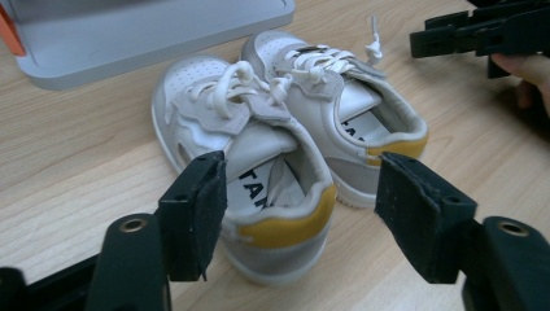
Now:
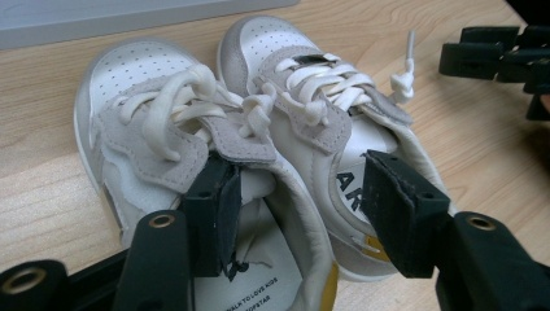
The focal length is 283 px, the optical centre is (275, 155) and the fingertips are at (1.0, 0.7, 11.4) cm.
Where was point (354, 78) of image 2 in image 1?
[340, 54]
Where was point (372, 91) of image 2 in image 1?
[354, 60]
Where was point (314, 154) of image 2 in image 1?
[321, 103]
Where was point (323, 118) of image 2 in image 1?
[322, 77]
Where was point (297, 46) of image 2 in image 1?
[296, 43]
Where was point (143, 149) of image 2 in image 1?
[207, 114]
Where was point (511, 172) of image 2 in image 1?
[488, 123]
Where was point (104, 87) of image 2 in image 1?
[174, 85]
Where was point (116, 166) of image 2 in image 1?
[188, 127]
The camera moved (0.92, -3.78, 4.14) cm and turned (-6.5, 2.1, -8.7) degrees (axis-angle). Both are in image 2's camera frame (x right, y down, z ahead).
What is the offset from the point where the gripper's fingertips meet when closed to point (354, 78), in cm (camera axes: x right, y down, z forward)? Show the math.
Match in image 1: (340, 54)
Lens distortion: small
Without the rotation = (340, 54) rotated by (6.5, -2.1, 8.7) degrees = (349, 28)
Shift in y = 28 − 78 = -50 px
Pixels from centre = 28 − 155 = -127 px
Depth = (focal length × move down − pixels from centre × move ahead) / shift = (283 × (-3.78) − (-127) × 4.14) / (-50) = (-1069.74 − (-525.78)) / (-50) = -543.96 / (-50) = 10.9 cm
Right of the camera = (x − centre x) × depth / focal length = (354 − 275) × 10.9 / 283 = 3.0 cm
Down from the camera = (y − centre y) × depth / focal length = (78 − 155) × 10.9 / 283 = -3.0 cm
Offset = (right, down, depth) − fingertips = (3.0, -3.0, 10.9) − (1.0, 0.7, 11.4) = (2.0, -3.7, -0.5) cm
Would the fingertips close on that exact spot? no
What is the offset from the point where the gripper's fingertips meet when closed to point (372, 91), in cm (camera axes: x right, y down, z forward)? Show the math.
Match in image 1: (354, 60)
Lens distortion: small
Without the rotation = (354, 60) rotated by (6.5, -2.1, 8.7) degrees = (362, 37)
Shift in y = 37 − 91 = -54 px
Pixels from centre = 37 − 155 = -118 px
Depth = (focal length × move down − pixels from centre × move ahead) / shift = (283 × (-3.78) − (-118) × 4.14) / (-54) = (-1069.74 − (-488.52)) / (-54) = -581.22 / (-54) = 10.8 cm
Right of the camera = (x − centre x) × depth / focal length = (372 − 275) × 10.8 / 283 = 3.7 cm
Down from the camera = (y − centre y) × depth / focal length = (91 − 155) × 10.8 / 283 = -2.4 cm
Offset = (right, down, depth) − fingertips = (3.7, -2.4, 10.8) − (1.0, 0.7, 11.4) = (2.7, -3.1, -0.6) cm
Would the fingertips close on that exact spot? no
